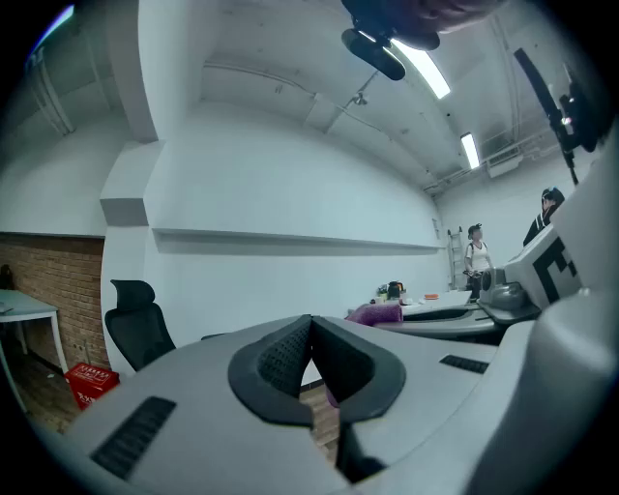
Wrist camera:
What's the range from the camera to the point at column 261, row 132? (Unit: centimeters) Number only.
141
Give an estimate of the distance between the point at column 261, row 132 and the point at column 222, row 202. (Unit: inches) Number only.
40
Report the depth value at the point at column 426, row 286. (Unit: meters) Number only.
2.61
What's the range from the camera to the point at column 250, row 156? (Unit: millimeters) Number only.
1299
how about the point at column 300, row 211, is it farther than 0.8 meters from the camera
Yes.
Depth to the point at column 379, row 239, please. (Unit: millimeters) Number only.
1904
